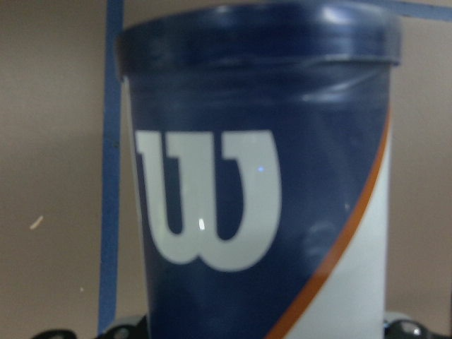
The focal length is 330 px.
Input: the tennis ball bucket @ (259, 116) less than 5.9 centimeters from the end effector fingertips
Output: no
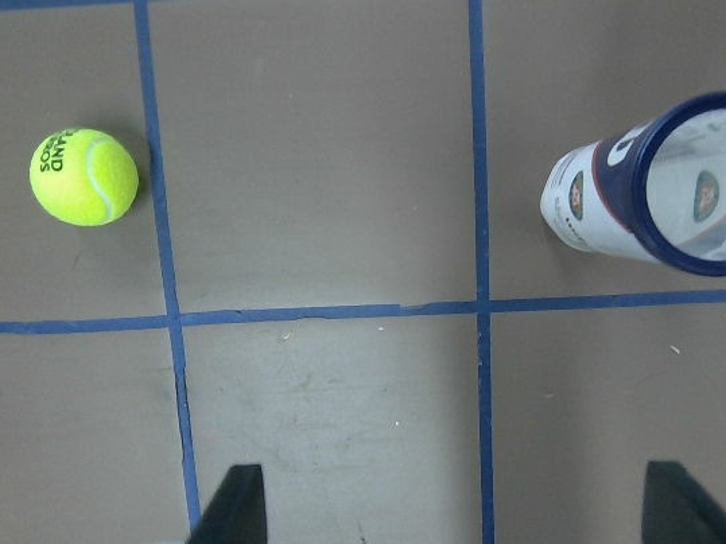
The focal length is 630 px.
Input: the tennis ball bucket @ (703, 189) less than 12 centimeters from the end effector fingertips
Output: no
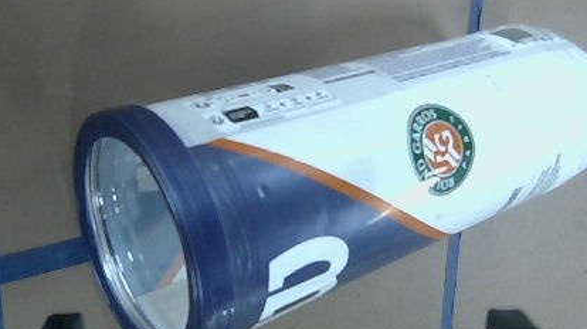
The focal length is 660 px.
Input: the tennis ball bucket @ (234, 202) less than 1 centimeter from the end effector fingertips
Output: no
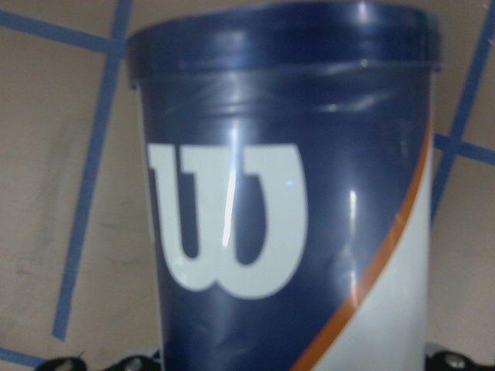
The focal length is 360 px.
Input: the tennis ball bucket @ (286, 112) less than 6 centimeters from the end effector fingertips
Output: no
